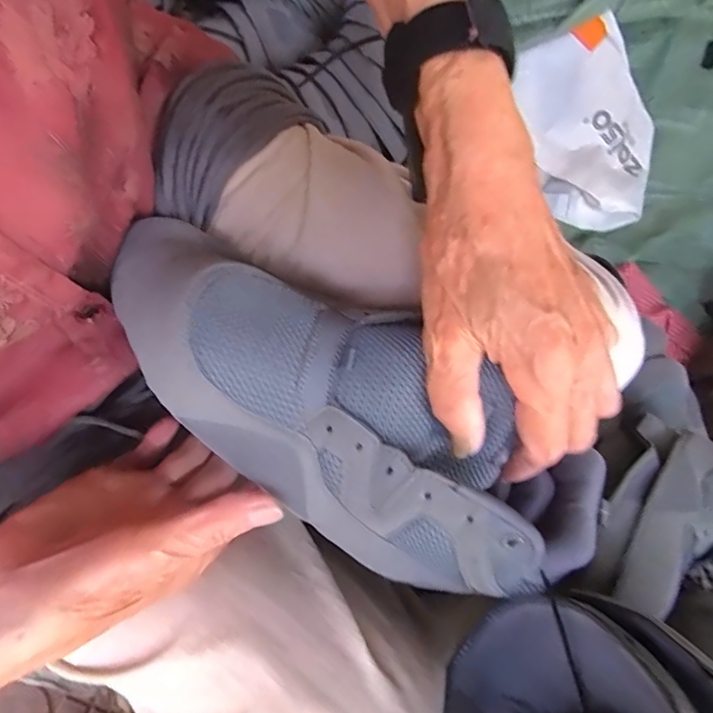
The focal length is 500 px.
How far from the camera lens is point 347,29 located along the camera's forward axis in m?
0.63

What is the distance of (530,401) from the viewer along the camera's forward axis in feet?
0.70

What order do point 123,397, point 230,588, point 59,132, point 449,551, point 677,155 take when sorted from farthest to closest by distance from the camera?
point 677,155
point 123,397
point 230,588
point 449,551
point 59,132

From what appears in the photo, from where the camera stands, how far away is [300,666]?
9.27 inches

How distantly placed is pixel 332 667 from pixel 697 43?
3.391ft

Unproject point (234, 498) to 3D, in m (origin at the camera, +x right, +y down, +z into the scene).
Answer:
(-0.056, 0.066, 0.231)

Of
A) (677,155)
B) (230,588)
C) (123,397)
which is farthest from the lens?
(677,155)

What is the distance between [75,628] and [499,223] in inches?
8.98

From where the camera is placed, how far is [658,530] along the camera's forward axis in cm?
31.9

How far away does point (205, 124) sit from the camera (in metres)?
0.29

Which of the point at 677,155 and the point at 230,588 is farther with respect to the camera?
the point at 677,155

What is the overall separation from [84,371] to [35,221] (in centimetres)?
9.7

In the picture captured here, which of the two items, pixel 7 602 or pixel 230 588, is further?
pixel 230 588

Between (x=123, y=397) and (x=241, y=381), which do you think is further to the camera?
(x=123, y=397)

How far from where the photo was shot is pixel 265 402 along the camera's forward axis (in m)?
0.22

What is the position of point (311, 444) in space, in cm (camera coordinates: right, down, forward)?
(-2.0, 4.0, 22.7)

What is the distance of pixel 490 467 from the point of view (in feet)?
0.80

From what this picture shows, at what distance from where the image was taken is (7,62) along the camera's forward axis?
0.16m

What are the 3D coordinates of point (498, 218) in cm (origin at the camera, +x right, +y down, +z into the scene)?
(5.7, -5.5, 20.0)

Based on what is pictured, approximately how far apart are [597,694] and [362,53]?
64.9cm

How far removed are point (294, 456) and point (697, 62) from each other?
96.1cm

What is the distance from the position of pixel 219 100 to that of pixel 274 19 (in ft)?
1.43

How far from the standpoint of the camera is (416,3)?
20.9 centimetres
